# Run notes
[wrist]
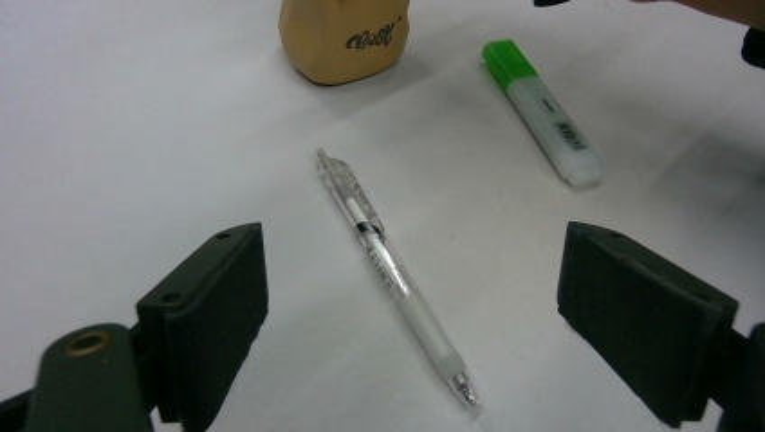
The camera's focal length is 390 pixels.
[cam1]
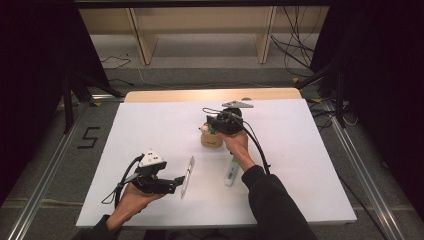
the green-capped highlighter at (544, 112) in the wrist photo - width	0.023 metres.
